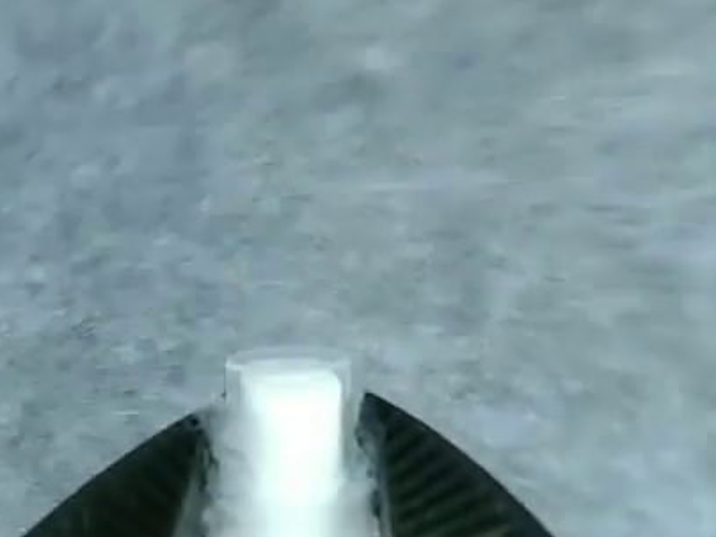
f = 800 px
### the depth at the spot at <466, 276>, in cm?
The depth of the spot at <466, 276> is 15.7 centimeters.

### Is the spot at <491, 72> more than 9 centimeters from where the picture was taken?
yes

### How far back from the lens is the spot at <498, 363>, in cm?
Seen from the camera, the spot at <498, 363> lies at a depth of 16.3 centimeters.

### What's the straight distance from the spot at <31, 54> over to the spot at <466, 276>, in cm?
The 3D distance between the spot at <31, 54> and the spot at <466, 276> comes to 9.1 centimeters.

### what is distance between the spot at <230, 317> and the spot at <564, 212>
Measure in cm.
The direct distance between the spot at <230, 317> and the spot at <564, 212> works out to 6.7 centimeters.

